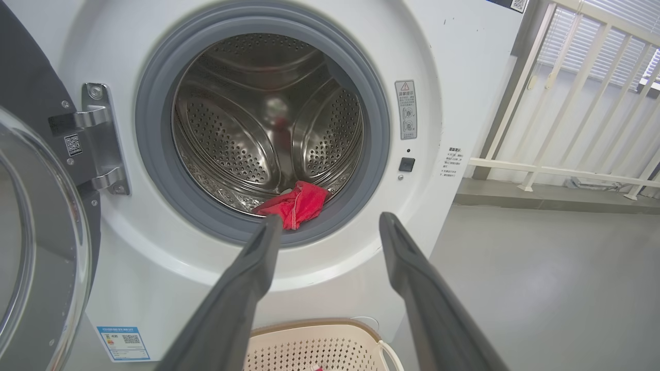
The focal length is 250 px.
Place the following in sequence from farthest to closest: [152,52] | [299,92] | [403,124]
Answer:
[299,92], [403,124], [152,52]

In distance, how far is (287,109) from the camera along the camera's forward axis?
2.113 ft

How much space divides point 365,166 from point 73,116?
1.135ft

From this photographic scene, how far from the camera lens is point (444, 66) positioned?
1.015 ft

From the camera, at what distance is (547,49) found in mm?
1175

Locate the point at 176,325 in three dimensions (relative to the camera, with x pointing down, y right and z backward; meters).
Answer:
(0.253, -0.265, -0.421)

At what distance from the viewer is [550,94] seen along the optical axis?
129.8 cm

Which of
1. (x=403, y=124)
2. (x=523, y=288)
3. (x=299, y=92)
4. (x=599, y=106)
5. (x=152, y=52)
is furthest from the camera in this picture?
(x=599, y=106)

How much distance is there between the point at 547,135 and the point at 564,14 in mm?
628

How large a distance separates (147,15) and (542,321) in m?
1.099

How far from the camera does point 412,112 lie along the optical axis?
0.348 metres

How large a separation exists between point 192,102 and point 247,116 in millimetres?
128

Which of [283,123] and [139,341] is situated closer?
[139,341]

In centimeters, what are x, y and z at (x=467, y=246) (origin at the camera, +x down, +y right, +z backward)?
(27.2, 56.1, -101.1)

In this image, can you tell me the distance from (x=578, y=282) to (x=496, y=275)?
325 mm

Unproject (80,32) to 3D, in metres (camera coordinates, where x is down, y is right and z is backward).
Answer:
(-0.146, -0.248, -0.232)

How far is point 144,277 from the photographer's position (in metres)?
0.367

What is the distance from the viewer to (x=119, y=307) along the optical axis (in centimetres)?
38.4

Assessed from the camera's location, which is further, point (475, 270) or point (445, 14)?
point (475, 270)

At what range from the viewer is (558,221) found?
128.2 cm

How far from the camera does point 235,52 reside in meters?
0.531

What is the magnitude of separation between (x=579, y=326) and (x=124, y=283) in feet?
3.726

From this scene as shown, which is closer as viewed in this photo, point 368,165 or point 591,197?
point 368,165
